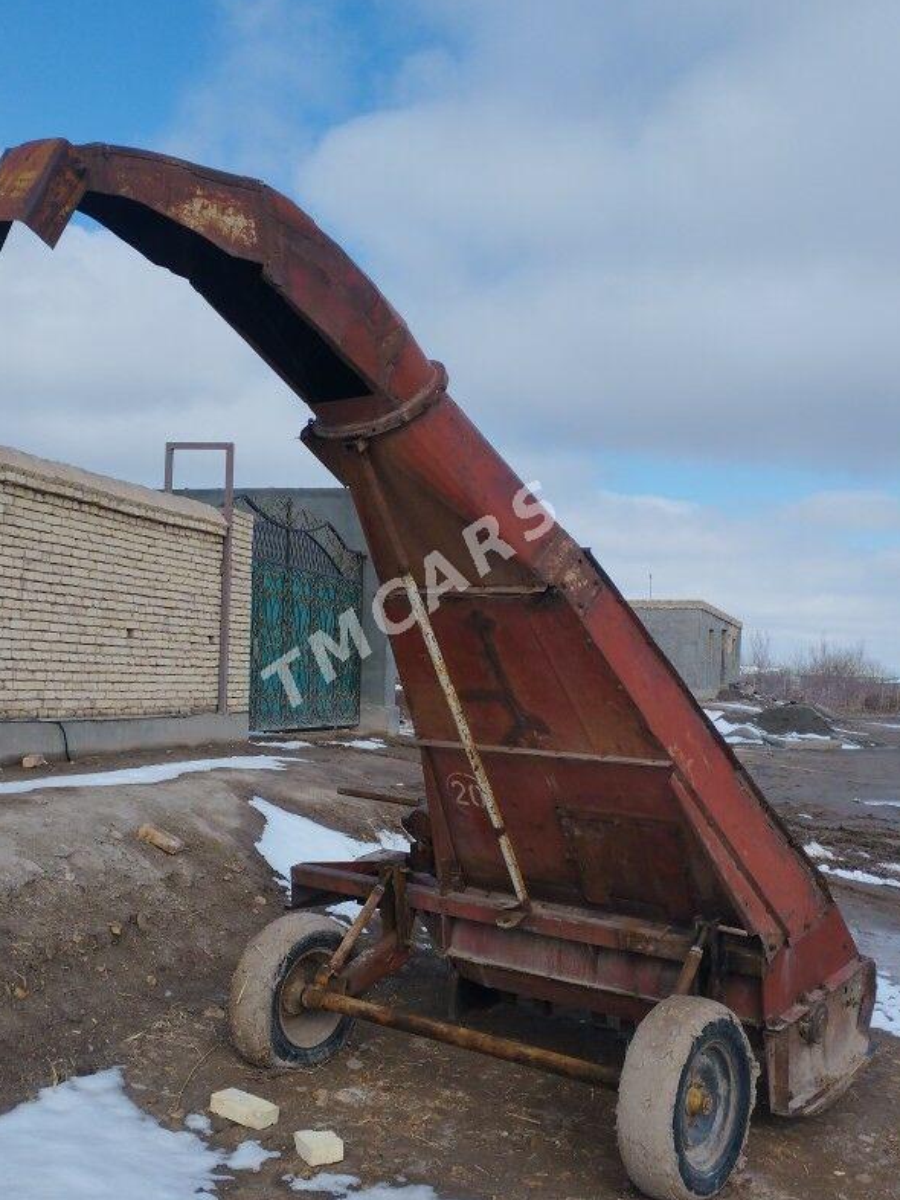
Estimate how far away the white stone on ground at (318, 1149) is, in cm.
393.0
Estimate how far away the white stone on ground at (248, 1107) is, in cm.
425.4
